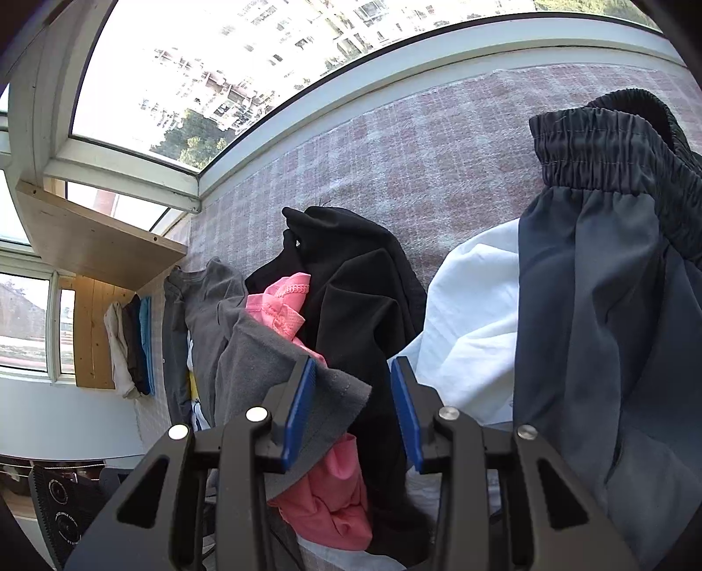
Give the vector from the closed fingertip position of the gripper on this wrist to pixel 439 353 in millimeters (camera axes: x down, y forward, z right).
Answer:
(-3, 12, 47)

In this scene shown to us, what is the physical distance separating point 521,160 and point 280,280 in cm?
23.0

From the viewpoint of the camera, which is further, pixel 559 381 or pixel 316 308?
pixel 316 308

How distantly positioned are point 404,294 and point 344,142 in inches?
7.04

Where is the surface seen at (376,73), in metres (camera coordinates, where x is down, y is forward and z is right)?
(-0.230, 0.214, 0.025)

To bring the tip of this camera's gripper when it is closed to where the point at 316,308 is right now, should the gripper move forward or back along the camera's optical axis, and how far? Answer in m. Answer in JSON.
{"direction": "forward", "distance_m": 0.053}

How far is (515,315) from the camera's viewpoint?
4.68 inches

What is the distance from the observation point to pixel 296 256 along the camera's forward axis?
222 millimetres

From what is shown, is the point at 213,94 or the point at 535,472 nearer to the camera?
the point at 535,472

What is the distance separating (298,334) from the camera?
180mm

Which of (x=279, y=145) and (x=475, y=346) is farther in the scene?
(x=279, y=145)

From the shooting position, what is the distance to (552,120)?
0.320 feet

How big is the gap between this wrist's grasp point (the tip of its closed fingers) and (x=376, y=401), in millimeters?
27

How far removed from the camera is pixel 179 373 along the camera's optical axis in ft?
1.228

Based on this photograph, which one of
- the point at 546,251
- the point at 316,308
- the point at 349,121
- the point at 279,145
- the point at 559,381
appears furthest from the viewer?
the point at 279,145

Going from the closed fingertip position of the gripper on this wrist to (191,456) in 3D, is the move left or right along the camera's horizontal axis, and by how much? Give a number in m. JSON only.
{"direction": "left", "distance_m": 0.047}

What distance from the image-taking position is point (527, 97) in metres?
0.144

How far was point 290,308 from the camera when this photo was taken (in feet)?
0.588

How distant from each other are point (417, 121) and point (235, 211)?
0.889 ft

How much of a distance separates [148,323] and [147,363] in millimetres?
107

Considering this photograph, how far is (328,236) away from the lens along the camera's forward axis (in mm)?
199

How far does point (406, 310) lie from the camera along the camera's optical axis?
0.540 ft

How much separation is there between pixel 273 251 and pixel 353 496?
0.814 ft

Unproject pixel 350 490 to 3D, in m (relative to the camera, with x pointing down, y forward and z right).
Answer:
(0.113, 0.124, -0.001)

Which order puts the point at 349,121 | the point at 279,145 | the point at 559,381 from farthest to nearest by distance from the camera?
the point at 279,145, the point at 349,121, the point at 559,381

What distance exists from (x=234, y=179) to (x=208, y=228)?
93 mm

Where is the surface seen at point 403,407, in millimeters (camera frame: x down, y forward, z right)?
(41, 89, 18)
